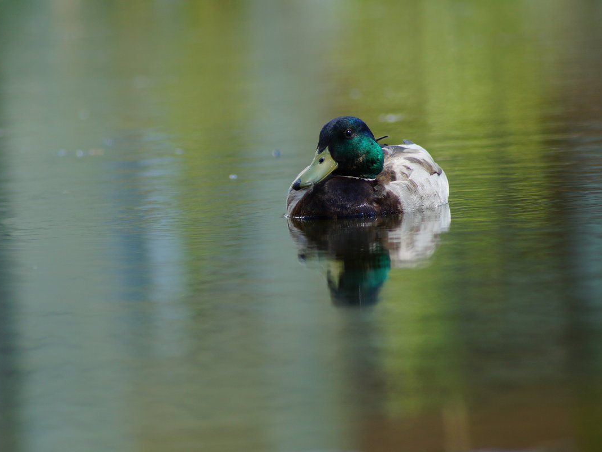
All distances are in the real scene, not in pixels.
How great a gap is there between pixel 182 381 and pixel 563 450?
6.53 feet

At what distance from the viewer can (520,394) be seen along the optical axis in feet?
18.0

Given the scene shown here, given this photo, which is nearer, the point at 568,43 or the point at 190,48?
the point at 568,43

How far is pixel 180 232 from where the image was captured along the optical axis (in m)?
10.4

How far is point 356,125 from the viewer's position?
10783 millimetres

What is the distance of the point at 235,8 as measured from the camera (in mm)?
60833

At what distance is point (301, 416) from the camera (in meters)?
5.45

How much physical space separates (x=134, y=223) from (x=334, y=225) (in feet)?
6.04

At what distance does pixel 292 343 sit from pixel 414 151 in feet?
16.6

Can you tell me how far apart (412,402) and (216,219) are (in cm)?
568

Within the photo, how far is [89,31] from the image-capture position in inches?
1990

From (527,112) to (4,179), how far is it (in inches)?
292

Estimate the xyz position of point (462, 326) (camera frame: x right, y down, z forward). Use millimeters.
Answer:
(869, 543, 6698)

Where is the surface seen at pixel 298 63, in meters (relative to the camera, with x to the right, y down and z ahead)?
(-0.07, -3.84, 29.37)

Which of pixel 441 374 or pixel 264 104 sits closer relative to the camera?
pixel 441 374

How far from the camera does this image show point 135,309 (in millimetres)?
7637

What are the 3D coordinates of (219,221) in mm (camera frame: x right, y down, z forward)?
(-710, -39, 10834)

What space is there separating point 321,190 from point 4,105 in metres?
15.6

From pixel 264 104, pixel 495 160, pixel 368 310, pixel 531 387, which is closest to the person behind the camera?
pixel 531 387

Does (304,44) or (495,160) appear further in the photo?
(304,44)

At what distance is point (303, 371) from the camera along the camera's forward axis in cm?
610

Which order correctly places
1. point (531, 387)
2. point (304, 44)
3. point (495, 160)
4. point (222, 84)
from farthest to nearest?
1. point (304, 44)
2. point (222, 84)
3. point (495, 160)
4. point (531, 387)

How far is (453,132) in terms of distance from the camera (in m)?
16.3
